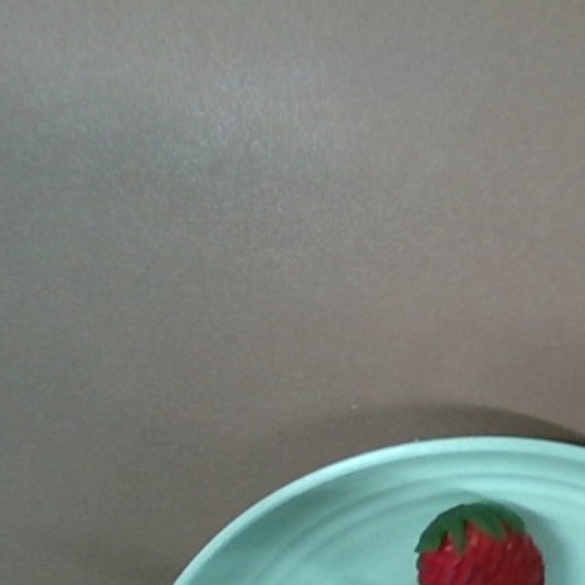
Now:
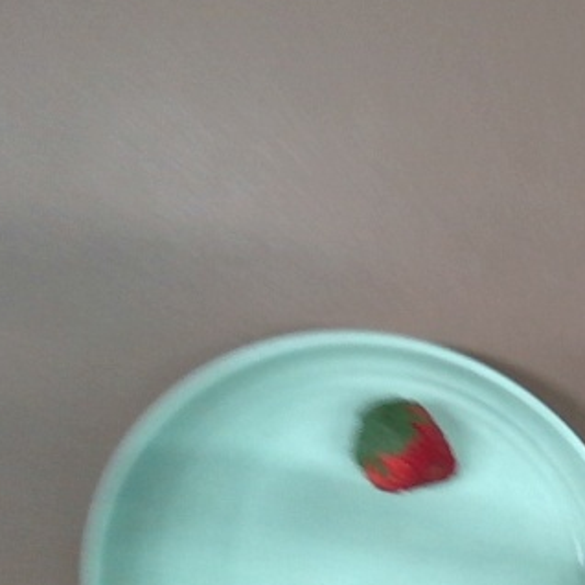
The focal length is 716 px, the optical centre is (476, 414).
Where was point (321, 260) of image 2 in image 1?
[491, 315]
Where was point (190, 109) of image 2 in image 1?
[334, 79]
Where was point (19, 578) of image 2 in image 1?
out of view
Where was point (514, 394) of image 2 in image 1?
out of view
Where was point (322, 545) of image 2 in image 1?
out of view
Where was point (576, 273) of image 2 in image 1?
out of view
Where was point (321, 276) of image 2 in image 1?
[487, 337]
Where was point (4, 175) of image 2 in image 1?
[54, 137]
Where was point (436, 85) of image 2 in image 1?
out of view
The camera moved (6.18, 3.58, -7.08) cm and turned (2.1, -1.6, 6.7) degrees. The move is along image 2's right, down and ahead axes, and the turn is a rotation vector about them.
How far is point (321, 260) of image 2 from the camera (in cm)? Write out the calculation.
In image 1: (491, 315)
Lens distortion: small
Without the rotation = (491, 315) rotated by (-2.1, 1.6, -6.7) degrees = (501, 339)
Disparity in x = 501 - 321 = 180 px
Pixels from centre = 501 - 476 = 25 px
Depth = (focal length × move right - pixels from centre × move ahead) / disparity = (716 × 6.18 - 25 × (-7.08)) / 180 = (4424.88 - (-177)) / 180 = 4601.88 / 180 = 25.6 cm
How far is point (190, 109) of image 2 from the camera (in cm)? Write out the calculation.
In image 1: (334, 79)
Lens distortion: small
Without the rotation = (334, 79) rotated by (-2.1, 1.6, -6.7) degrees = (321, 129)
Disparity in x = 321 - 190 = 131 px
Pixels from centre = 321 - 476 = -155 px
Depth = (focal length × move right - pixels from centre × move ahead) / disparity = (716 × 6.18 - (-155) × (-7.08)) / 131 = (4424.88 - 1097.4) / 131 = 3327.48 / 131 = 25.4 cm
